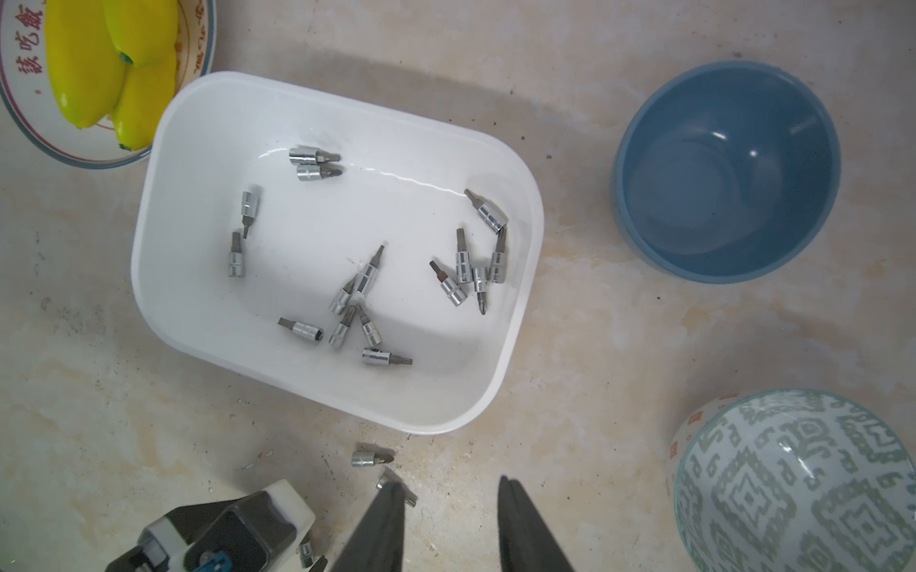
Before I go further, how long is the storage box? (in millimeters) Answer: ~242 mm
Between the blue bowl located at (802, 148) and the storage box located at (306, 232), what's the distance? (in millimeters) Answer: ~329 mm
Who's closer to the camera, the blue bowl or the storage box? Answer: the blue bowl
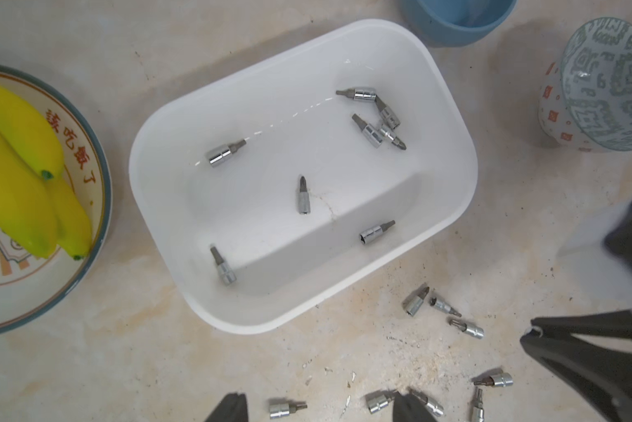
Between the plate located at (78, 153) and the storage box located at (155, 170), what's the distance? (in millimeters) Answer: ~81 mm
Who's closer to the camera, the plate or the grey patterned bowl? Answer: the plate
